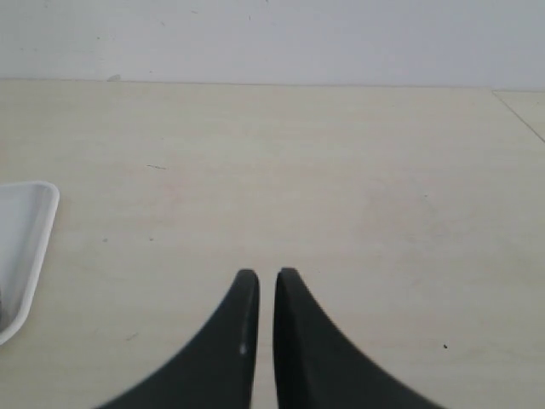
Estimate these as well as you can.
Compute the depth of pixel <83, 150> in camera coordinates. No need to be exact. Write numbers in words.
Forty-nine centimetres.

Compute the depth of pixel <54, 172> in camera coordinates. No need to be exact. Write numbers in words.
Forty-six centimetres.

Compute the depth of pixel <123, 143> in camera coordinates. No need to be exact. Write numbers in words.
Fifty-one centimetres.

Compute the depth of pixel <149, 308> in camera coordinates. No need to be exact. Write numbers in words.
Thirty-two centimetres.

Compute the depth of pixel <406, 343> in camera coordinates. No need to be exact. Write numbers in words.
Thirty centimetres.

